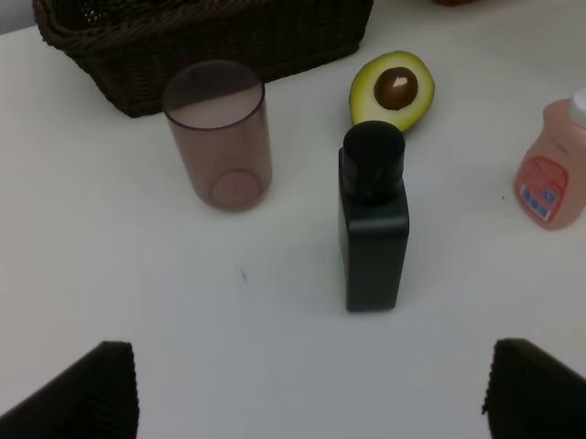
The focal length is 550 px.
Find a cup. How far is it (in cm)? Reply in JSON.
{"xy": [218, 135], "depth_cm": 34.7}
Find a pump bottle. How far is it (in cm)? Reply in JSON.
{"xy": [373, 218], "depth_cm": 29.4}
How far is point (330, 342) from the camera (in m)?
0.368
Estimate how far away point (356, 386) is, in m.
0.351
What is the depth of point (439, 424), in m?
0.336
